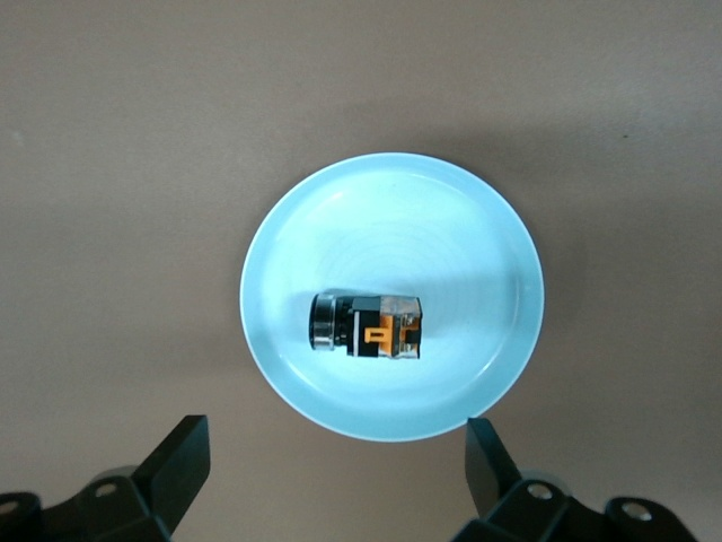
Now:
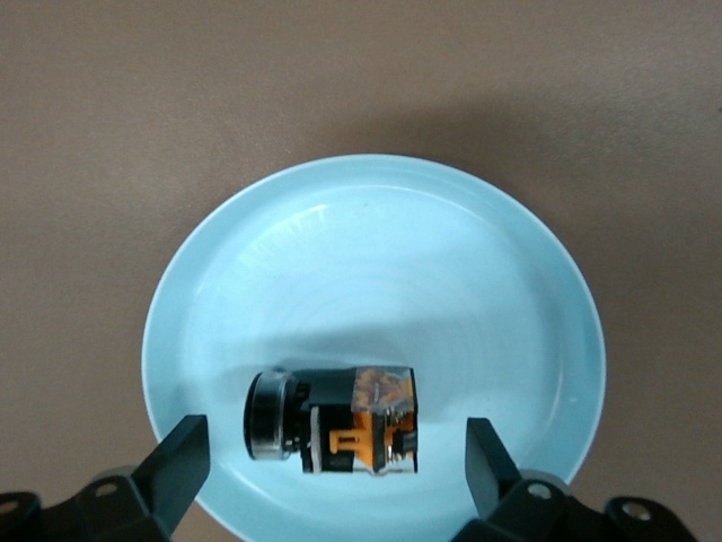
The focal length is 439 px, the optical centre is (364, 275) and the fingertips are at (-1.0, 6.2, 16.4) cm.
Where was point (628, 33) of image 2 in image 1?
[567, 84]
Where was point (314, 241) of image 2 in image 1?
[358, 208]
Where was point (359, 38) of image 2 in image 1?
[396, 77]
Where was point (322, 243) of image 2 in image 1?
[363, 209]
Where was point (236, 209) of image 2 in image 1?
[311, 184]
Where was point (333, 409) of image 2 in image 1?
[368, 314]
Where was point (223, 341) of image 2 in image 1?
[292, 273]
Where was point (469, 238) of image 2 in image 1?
[461, 212]
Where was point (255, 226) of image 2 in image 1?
[319, 197]
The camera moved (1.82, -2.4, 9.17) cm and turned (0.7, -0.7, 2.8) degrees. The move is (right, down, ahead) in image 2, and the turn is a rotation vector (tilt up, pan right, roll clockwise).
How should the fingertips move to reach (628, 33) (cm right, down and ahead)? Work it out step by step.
In image 1: (567, 84)
Lens distortion: small
Without the rotation = (567, 84) rotated by (-0.7, 0.7, -2.8) degrees = (563, 79)
Parallax in x = 563 - 628 = -65 px
Pixels from centre = 563 - 364 = 199 px
Depth = (focal length · move right - pixels from centre · move ahead) / parallax = (439 · 1.82 - 199 · 9.17) / (-65) = (798.98 - 1824.83) / (-65) = -1025.85 / (-65) = 15.8 cm
Right of the camera ≈ 9.7 cm
Down from the camera ≈ -8.9 cm
From the fingertips = (right, down, depth) - fingertips = (9.7, -8.9, 15.8) - (-1.0, 6.2, 16.4) = (10.7, -15.1, -0.6) cm
Between the fingers? no
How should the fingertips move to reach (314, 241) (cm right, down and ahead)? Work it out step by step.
In image 1: (358, 208)
Lens distortion: small
Without the rotation = (358, 208) rotated by (-0.7, 0.7, -2.8) degrees = (360, 214)
Parallax in x = 360 - 314 = 46 px
Pixels from centre = 360 - 364 = -4 px
Depth = (focal length · move right - pixels from centre · move ahead) / parallax = (439 · 1.82 - (-4) · 9.17) / 46 = (798.98 - (-36.68)) / 46 = 835.66 / 46 = 18.2 cm
Right of the camera = (x - centre x) · depth / focal length = (314 - 364) · 18.2 / 439 = -2.1 cm
Down from the camera = (y - centre y) · depth / focal length = (241 - 275) · 18.2 / 439 = -1.4 cm
From the fingertips = (right, down, depth) - fingertips = (-2.1, -1.4, 18.2) - (-1.0, 6.2, 16.4) = (-1.1, -7.6, 1.8) cm
Between the fingers? no
